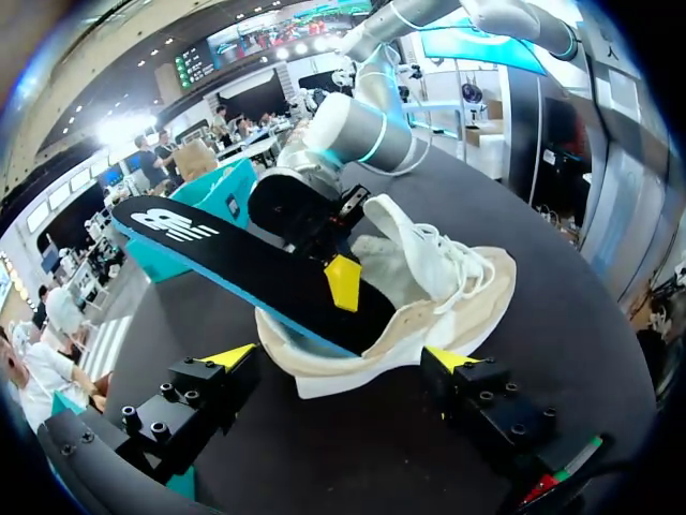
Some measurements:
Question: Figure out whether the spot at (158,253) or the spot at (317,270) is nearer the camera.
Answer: spot at (317,270)

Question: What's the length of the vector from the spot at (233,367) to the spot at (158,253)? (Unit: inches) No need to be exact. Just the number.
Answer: 21

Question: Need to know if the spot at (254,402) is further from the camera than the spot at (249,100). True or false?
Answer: False

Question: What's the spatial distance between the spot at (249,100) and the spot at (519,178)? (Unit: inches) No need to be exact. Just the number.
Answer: 260

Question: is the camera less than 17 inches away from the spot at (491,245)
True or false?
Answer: True

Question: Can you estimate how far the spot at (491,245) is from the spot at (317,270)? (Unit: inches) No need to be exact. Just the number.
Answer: 11

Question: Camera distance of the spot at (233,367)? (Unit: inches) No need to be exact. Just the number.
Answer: 3

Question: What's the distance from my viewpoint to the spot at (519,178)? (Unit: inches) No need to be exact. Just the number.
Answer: 57

